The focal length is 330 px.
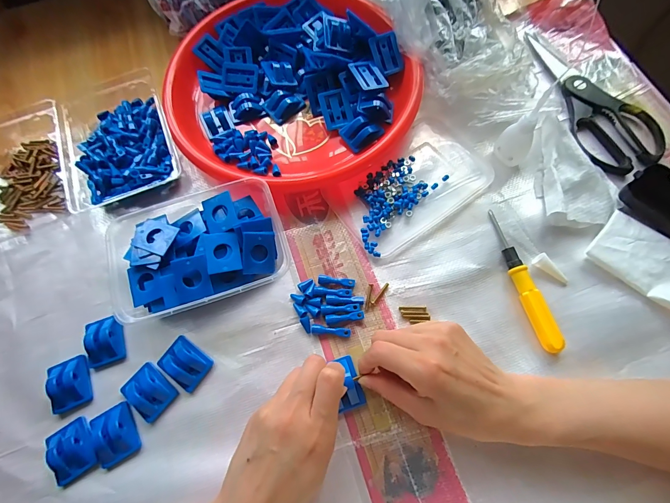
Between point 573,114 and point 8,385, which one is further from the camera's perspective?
point 573,114

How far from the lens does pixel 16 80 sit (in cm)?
46.6

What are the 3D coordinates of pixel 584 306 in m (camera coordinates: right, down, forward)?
(0.239, 0.053, 0.320)

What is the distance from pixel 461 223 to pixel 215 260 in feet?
0.834

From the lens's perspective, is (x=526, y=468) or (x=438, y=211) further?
(x=438, y=211)

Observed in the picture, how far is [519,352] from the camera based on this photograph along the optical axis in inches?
12.23

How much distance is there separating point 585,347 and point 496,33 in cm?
34.9

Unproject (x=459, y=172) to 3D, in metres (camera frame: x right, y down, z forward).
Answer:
(0.139, -0.088, 0.373)

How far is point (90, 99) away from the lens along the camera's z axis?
445mm

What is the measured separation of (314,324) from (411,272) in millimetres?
111

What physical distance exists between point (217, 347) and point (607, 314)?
1.229 feet

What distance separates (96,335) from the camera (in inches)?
12.60

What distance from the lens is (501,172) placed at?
0.370 m

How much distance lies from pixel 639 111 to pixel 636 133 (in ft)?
0.096

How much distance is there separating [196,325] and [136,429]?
0.101m

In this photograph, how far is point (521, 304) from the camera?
12.69 inches

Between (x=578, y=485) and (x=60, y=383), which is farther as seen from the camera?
(x=60, y=383)

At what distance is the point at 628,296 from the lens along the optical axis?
1.040 feet

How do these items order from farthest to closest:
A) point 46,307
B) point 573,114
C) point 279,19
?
1. point 279,19
2. point 573,114
3. point 46,307

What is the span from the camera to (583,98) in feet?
1.294

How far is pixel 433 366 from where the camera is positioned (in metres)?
0.242

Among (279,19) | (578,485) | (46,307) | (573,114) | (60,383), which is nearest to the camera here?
(578,485)

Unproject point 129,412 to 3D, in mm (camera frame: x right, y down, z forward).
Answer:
(-188, 147, 305)
